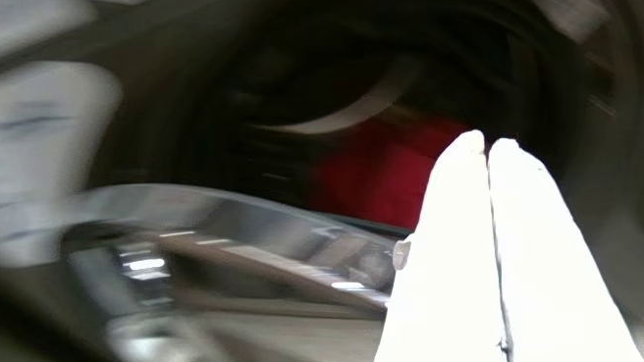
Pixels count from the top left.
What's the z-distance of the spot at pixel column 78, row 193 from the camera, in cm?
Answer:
48 cm
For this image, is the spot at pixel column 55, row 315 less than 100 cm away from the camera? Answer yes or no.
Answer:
Yes
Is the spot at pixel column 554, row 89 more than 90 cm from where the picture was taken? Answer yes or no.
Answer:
No
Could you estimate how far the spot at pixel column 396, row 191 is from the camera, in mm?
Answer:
818 mm
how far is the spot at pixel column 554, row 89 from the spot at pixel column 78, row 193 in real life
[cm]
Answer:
44 cm
